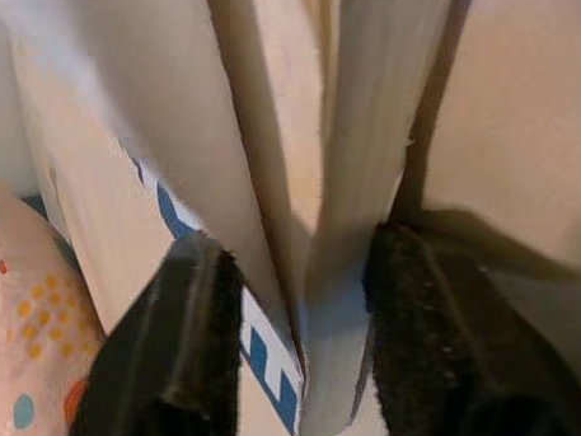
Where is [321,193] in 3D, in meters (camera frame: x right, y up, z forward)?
(0.005, 0.004, 0.082)

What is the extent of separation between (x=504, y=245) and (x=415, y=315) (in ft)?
0.076

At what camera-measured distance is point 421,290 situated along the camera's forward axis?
0.075 meters

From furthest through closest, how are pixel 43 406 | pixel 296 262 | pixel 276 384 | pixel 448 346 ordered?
1. pixel 43 406
2. pixel 276 384
3. pixel 296 262
4. pixel 448 346

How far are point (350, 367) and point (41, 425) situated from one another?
1.564 ft

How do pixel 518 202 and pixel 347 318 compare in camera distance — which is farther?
pixel 347 318

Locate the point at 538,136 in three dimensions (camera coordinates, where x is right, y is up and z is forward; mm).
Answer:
(35, 12, 75)

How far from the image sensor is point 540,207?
0.079 metres

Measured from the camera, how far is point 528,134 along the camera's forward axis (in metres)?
0.075

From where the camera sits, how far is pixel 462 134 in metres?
0.082

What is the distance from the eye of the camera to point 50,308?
0.556m

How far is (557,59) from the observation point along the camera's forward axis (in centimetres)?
6.8

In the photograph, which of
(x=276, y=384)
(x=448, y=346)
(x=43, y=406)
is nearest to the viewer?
(x=448, y=346)

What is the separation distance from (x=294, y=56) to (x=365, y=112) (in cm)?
1.4

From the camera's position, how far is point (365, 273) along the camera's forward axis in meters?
0.097

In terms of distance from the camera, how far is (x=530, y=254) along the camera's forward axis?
0.271 feet

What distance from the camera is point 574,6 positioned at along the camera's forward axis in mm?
65

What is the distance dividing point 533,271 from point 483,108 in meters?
0.027

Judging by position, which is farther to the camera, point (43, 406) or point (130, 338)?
point (43, 406)

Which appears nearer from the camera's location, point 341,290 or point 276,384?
point 341,290

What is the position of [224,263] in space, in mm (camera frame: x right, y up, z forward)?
(-10, -7, 78)

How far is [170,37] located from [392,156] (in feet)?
0.130

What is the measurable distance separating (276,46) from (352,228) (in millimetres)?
34
